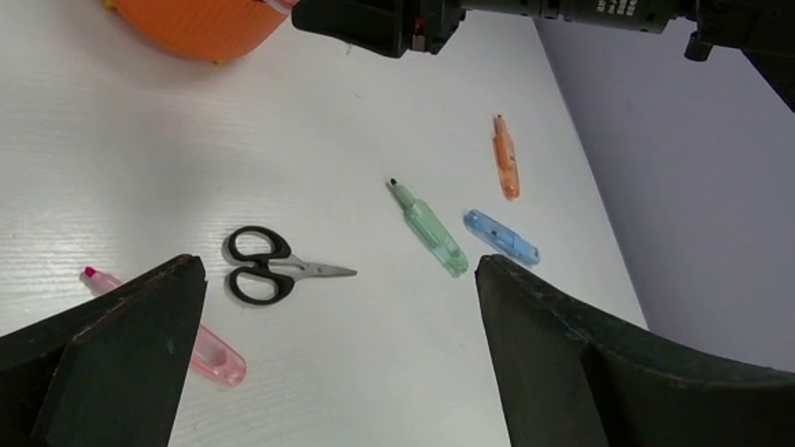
Question: Looking at the gripper, is the scissors off to its left or its right? Use a full sentence.
Answer: To grasp the scissors, the jaws have to slide left.

Question: Is the pen at (421, 218) left or right of the robot hand? Use a full sentence.
Answer: Relative to the gripper, the pen at (421, 218) is on the right.

Question: Teleop check — nudging the hand 34 cm forward, would it still be short of the scissors?
Answer: no

